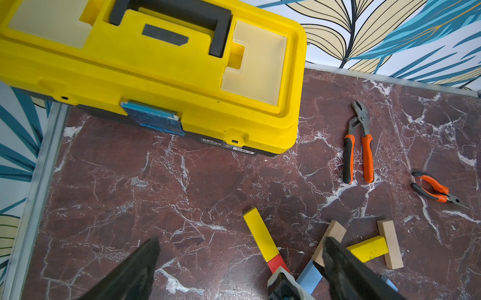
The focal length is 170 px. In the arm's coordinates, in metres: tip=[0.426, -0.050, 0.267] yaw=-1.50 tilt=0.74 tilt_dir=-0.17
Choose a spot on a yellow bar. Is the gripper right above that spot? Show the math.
Yellow bar: pixel (368, 249)
Where the gripper would land: (213, 208)
Offset right in the image ≈ 0.327 m
Offset up in the image ≈ -0.082 m
Image right, in the arm's axes = (cos(yaw), sin(yaw)) = (cos(-1.50), sin(-1.50)) = (0.071, -0.997)
Image up, in the arm's axes = (-sin(yaw), cos(yaw)) = (0.997, 0.071)
Move = offset right * image right + offset up * image up = 0.327 * (0.071, -0.997) + (-0.082) * (0.997, 0.071) = (-0.059, -0.332) m
Goal = tip + move = (0.426, -0.050) + (-0.059, -0.332) = (0.367, -0.382) m
Length of the move = sqrt((-0.059)^2 + (-0.332)^2) = 0.337 m
Lined up (within 0.02 m)? 0.337 >= 0.02, so no
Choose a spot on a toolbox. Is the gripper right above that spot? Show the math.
Toolbox: pixel (161, 77)
Where the gripper would land: (213, 208)
Offset right in the image ≈ -0.070 m
Offset up in the image ≈ 0.139 m
Image right, in the arm's axes = (cos(yaw), sin(yaw)) = (cos(-1.50), sin(-1.50)) = (0.071, -0.997)
Image up, in the arm's axes = (-sin(yaw), cos(yaw)) = (0.997, 0.071)
Move = offset right * image right + offset up * image up = -0.070 * (0.071, -0.997) + 0.139 * (0.997, 0.071) = (0.134, 0.080) m
Goal = tip + move = (0.426, -0.050) + (0.134, 0.080) = (0.560, 0.030) m
Length of the move = sqrt(0.134^2 + 0.080^2) = 0.156 m
Lined up (within 0.02 m)? 0.156 >= 0.02, so no
